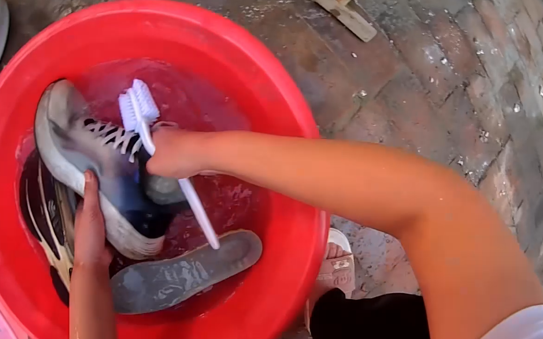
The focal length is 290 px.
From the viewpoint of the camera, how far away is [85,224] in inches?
12.08

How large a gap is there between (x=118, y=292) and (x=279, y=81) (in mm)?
402

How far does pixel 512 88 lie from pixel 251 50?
83.7 centimetres

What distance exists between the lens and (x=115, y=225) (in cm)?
32.9

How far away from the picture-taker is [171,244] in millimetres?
393

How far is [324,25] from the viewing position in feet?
1.570

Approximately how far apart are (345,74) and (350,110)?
2.73 inches

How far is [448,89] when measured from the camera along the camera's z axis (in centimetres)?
55.6

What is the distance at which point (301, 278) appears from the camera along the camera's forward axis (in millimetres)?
323

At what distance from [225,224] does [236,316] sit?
5.77 inches

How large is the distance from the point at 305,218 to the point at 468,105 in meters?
0.557

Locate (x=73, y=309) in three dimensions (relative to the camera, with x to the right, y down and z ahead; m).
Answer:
(-0.257, 0.164, 0.264)

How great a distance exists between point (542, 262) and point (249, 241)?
1.447m

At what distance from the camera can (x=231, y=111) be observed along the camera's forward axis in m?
0.382

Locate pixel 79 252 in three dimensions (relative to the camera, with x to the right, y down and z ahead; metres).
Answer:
(-0.254, 0.098, 0.300)

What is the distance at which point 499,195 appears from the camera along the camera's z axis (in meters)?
0.638

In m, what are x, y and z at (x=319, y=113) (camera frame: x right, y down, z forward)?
(0.085, -0.102, 0.501)

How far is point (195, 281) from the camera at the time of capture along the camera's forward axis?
1.347ft
